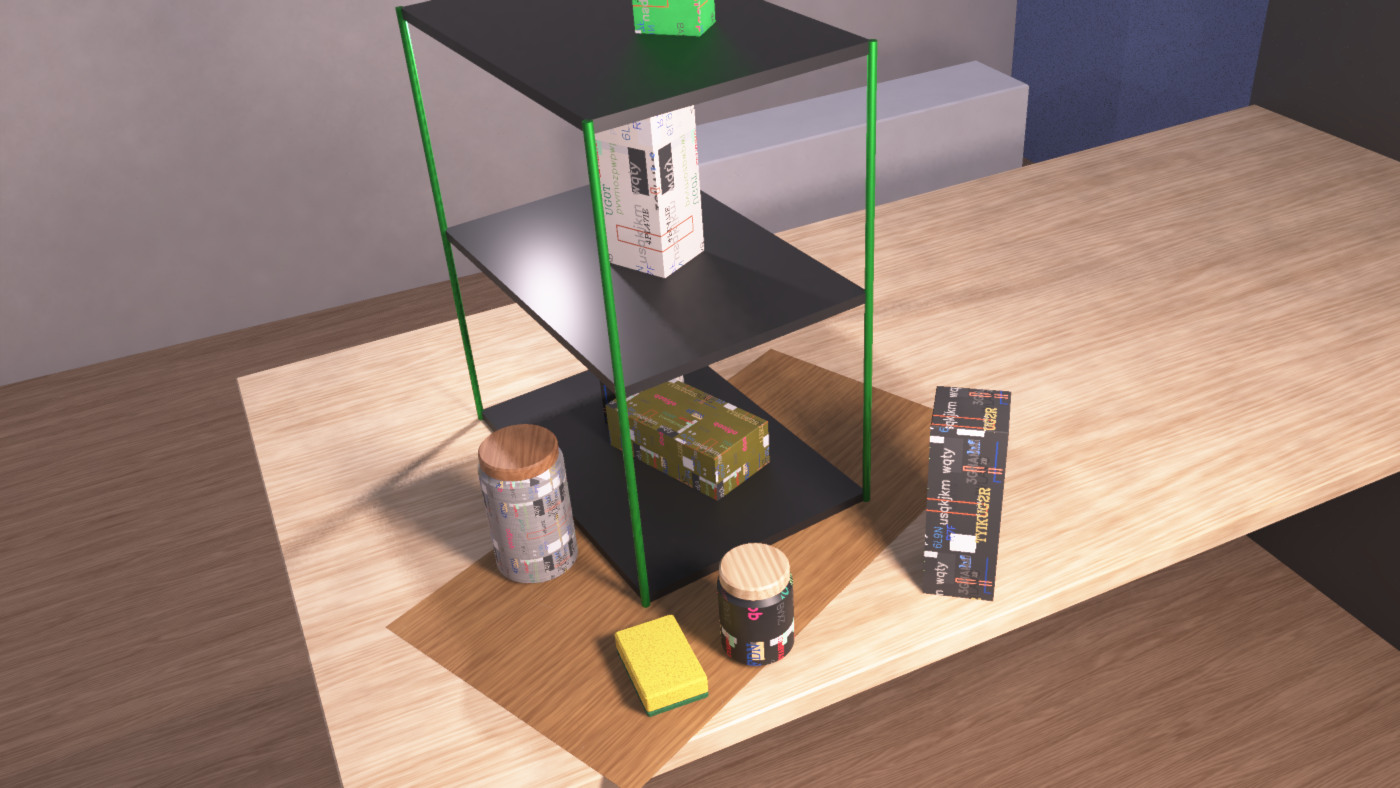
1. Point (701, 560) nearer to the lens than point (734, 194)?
Yep
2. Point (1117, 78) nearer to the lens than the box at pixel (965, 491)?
Nope
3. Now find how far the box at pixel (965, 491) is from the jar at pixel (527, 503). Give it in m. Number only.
0.41
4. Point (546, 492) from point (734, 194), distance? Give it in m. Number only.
1.33
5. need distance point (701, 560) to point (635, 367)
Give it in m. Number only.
0.25
